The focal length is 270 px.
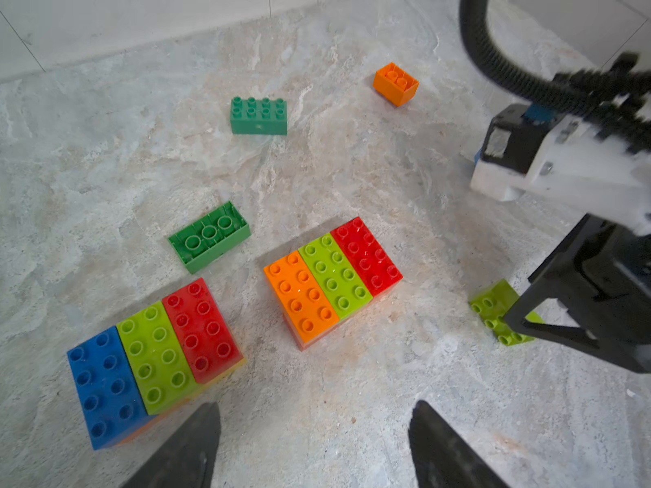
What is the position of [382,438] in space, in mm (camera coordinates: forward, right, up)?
(201, 42, -136)

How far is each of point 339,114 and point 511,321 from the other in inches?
10.99

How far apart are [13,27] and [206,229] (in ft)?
1.13

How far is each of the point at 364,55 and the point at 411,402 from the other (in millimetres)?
423

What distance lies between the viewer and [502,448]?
0.21m

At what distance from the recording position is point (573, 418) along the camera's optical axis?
0.23 metres

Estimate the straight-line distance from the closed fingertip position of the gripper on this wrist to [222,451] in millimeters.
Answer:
143

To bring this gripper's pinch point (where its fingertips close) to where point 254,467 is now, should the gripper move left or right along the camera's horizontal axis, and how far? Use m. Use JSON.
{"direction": "left", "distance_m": 0.046}

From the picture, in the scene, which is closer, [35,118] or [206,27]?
[35,118]

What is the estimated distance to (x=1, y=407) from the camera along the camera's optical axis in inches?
7.14

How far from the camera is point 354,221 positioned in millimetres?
234

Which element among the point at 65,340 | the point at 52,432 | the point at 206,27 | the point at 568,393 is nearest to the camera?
the point at 52,432

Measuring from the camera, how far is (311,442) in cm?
19.4

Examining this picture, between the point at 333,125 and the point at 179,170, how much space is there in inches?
7.24

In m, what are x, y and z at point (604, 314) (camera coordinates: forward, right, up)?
(0.164, 0.162, -0.039)

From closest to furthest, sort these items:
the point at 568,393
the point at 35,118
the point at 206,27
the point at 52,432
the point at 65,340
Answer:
the point at 52,432
the point at 65,340
the point at 568,393
the point at 35,118
the point at 206,27

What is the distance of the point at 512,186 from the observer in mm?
200

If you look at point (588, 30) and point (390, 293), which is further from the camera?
point (588, 30)

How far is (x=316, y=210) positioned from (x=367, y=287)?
0.345ft

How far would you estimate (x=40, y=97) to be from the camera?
308 mm

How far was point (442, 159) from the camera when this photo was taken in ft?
1.10

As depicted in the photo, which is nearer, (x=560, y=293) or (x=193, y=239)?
(x=560, y=293)

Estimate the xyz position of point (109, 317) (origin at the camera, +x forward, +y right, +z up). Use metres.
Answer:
(0.216, -0.178, -0.057)

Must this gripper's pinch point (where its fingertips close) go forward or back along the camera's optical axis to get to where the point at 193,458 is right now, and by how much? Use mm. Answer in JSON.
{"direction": "back", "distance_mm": 24}

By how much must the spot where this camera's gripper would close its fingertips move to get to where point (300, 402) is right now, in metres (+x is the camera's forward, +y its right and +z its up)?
(0.112, -0.016, -0.060)

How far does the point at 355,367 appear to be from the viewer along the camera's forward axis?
0.726ft

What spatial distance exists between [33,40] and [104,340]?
390mm
